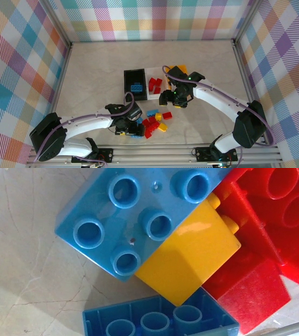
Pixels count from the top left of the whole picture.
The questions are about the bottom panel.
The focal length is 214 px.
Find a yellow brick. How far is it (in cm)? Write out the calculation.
Pixel: (188, 254)
Opposite edges: (155, 290), (227, 218)
Size in the image = sqrt((227 - 155)^2 + (290 - 218)^2) = 102 px
Actual size ≈ 4.2 cm
Depth = focal length * actual size / size in the image = 214 * 4.2 / 102 = 8.8 cm
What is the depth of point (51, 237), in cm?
8.5
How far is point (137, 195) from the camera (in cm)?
6.1
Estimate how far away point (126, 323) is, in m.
0.094
